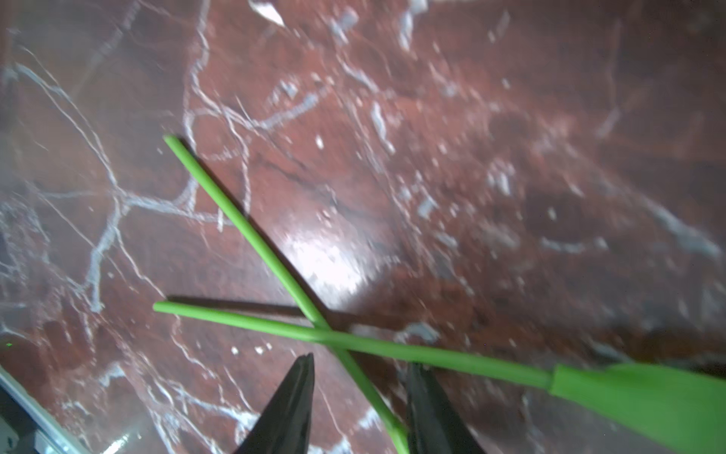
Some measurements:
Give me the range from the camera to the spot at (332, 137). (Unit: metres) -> ~0.093 m.
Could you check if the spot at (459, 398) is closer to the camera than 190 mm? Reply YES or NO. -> YES.
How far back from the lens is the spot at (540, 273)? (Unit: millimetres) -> ~79 mm.
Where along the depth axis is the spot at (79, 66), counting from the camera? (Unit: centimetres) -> ~12.9 cm.
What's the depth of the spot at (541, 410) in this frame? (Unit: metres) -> ~0.085 m.
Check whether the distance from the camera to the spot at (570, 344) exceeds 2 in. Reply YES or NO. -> YES.
